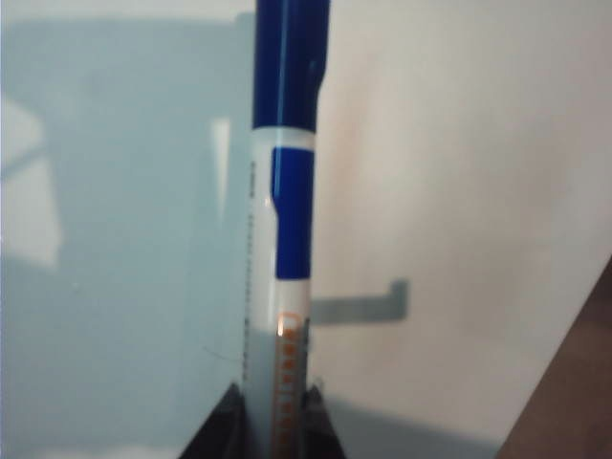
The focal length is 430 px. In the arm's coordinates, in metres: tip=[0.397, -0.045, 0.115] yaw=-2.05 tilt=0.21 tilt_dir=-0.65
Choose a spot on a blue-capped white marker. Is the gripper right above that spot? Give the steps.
Blue-capped white marker: at (283, 221)
Where the gripper would land: (271, 404)
Error right in the picture ~ 0.002 m
Error up in the picture ~ 0.042 m
Picture right, in the arm's axes = (cos(yaw), sin(yaw)) = (cos(-2.05), sin(-2.05)) = (-0.461, -0.887)
Picture up, in the arm's axes = (-sin(yaw), cos(yaw)) = (0.887, -0.461)
Move = error right * picture right + error up * picture up = 0.002 * (-0.461, -0.887) + 0.042 * (0.887, -0.461) = (0.036, -0.021) m
Goal = tip + move = (0.397, -0.045) + (0.036, -0.021) = (0.433, -0.066) m
Length of the move = sqrt(0.036**2 + (-0.021)**2) = 0.042 m
Lined up (within 0.02 m)? 0.042 >= 0.02, so no
